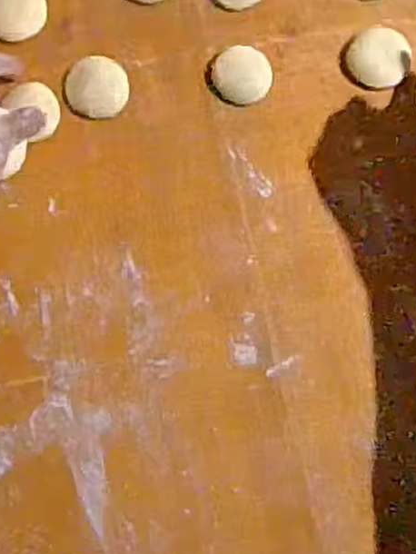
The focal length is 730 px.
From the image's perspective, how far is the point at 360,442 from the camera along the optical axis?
510 mm

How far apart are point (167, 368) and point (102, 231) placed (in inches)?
4.41

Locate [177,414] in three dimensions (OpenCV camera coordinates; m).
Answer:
(-0.022, 0.099, 0.514)

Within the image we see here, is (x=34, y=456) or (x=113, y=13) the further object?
(x=113, y=13)

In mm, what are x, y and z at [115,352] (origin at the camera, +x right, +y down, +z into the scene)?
(-66, 55, 517)

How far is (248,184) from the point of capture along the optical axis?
551mm

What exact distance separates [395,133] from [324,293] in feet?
0.453

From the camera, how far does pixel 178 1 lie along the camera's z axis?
1.876 ft

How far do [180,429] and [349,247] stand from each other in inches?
7.23

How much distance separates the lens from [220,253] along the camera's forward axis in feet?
1.774

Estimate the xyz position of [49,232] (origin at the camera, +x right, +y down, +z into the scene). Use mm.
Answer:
(-116, -32, 530)

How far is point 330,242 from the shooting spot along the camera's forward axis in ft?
1.779

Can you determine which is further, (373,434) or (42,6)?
(42,6)

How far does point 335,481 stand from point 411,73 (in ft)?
1.013

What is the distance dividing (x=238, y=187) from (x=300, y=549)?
0.872 ft

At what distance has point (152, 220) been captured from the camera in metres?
0.541

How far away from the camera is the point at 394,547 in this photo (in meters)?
0.490

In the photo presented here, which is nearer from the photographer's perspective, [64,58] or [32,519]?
[32,519]

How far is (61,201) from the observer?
0.536 meters

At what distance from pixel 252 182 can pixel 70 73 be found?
0.522 feet

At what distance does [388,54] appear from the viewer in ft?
1.854
